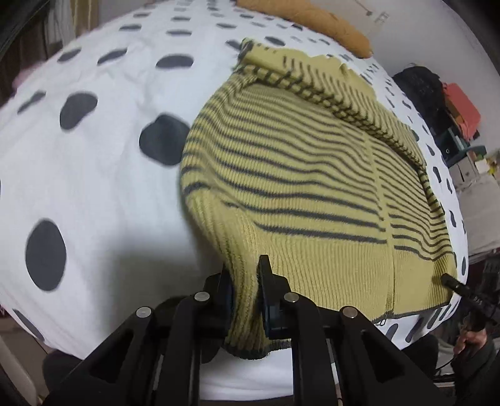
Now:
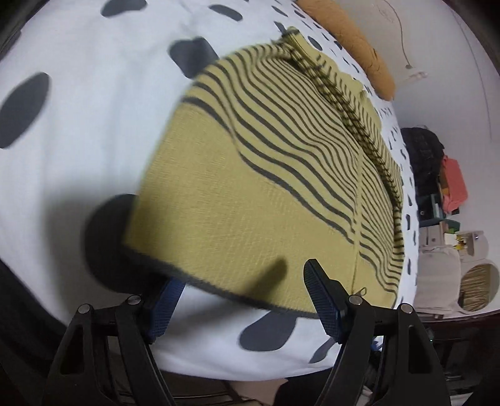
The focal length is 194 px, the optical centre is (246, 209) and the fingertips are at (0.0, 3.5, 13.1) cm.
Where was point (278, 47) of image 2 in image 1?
[241, 77]
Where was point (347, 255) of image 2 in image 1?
[383, 258]
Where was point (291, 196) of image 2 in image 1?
[305, 237]
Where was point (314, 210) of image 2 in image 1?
[337, 234]
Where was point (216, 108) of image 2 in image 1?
[211, 187]
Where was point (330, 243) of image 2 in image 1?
[361, 258]
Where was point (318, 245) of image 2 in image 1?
[348, 268]
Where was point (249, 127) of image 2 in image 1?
[246, 188]
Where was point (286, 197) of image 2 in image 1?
[301, 241]
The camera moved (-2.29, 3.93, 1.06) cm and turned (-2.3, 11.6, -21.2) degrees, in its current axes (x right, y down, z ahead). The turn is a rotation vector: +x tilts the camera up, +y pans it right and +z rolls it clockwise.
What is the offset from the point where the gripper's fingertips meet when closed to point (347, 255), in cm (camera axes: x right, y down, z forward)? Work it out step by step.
In image 1: (383, 258)
Lens distortion: too large to triangulate
Depth ~ 18.2 cm
Right of the camera ~ 10.8 cm
Down from the camera ~ 4.9 cm
Offset = (right, down, depth) - fingertips = (10.8, 4.9, 18.2) - (0.0, 3.5, 13.1) = (10.8, 1.4, 5.1) cm
Between the fingers? no
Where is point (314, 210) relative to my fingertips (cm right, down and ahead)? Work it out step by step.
In image 1: (337, 234)
Lens distortion: too large to triangulate
Depth ~ 16.1 cm
Right of the camera ~ 5.9 cm
Down from the camera ~ 0.1 cm
Offset = (right, down, depth) - fingertips = (5.9, 0.1, 16.1) - (0.0, 3.5, 13.1) = (5.9, -3.4, 3.0) cm
Between the fingers? no
